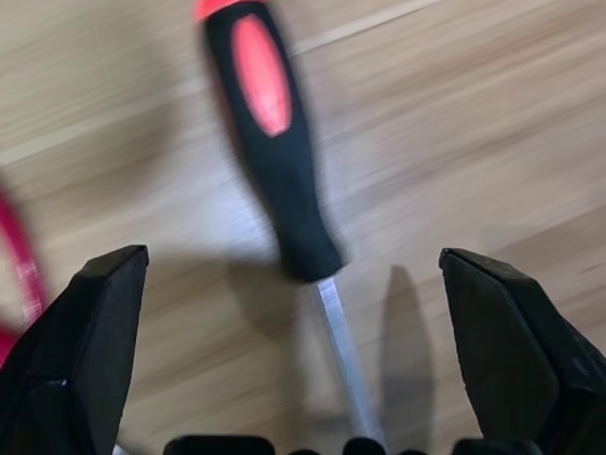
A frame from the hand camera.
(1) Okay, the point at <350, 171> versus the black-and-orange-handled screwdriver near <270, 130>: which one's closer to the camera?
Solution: The nearer one is the black-and-orange-handled screwdriver near <270, 130>.
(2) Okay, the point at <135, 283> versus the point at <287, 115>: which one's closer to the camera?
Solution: The nearer one is the point at <135, 283>.
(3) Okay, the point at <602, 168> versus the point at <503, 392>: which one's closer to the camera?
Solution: The nearer one is the point at <503, 392>.
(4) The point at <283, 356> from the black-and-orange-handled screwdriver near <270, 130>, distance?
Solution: They're about 6.6 cm apart.
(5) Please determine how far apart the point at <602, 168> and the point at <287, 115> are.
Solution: I'd say 10.0 cm.
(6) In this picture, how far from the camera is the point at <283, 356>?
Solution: 15.4 cm.
